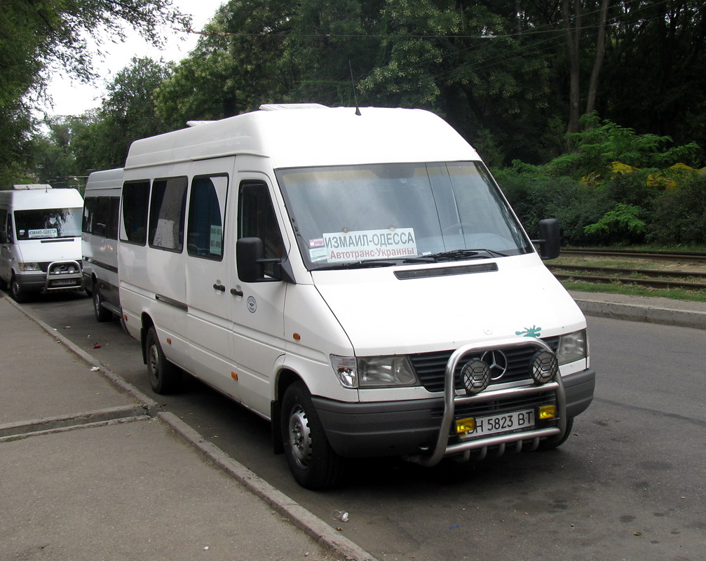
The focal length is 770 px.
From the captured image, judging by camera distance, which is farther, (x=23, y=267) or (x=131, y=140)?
(x=131, y=140)

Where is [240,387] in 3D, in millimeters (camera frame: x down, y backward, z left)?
(832, -5980, 878)

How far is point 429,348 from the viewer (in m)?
4.47

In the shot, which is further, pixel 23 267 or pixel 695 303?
pixel 23 267

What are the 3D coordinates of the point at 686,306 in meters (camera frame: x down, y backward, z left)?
(0.40, -11.91, -5.17)

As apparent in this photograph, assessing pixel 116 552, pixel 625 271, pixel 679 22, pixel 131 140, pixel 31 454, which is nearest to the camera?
pixel 116 552

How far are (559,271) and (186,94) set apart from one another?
117ft

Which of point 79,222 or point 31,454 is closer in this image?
point 31,454

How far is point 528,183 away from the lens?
27.5 m

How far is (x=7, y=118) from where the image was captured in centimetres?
2331

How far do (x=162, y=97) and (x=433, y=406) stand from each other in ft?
159

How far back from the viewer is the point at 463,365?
4.47m

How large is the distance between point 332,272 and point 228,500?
156 centimetres

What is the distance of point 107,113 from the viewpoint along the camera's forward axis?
64.4 metres

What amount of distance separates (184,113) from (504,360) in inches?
1760

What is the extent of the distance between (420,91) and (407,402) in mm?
31815

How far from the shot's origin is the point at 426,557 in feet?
13.3

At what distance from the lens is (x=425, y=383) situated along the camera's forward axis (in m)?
4.51

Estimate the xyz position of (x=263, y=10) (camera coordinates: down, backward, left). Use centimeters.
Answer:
(-1523, -4334, 506)

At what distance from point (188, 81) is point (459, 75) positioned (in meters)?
19.2

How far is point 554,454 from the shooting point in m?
5.64

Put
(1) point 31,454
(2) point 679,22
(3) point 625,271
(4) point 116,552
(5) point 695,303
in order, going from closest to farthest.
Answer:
(4) point 116,552 → (1) point 31,454 → (5) point 695,303 → (3) point 625,271 → (2) point 679,22

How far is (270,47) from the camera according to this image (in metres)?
43.8
